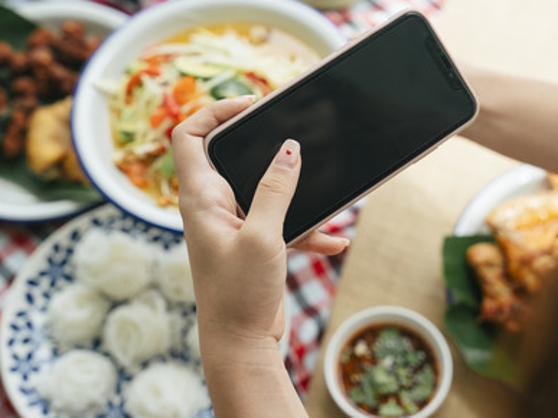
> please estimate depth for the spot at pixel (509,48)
33.3 inches.
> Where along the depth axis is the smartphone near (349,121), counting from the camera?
25.6 inches.
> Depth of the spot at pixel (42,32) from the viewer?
33.4 inches.
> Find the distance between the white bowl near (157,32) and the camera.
31.3 inches.
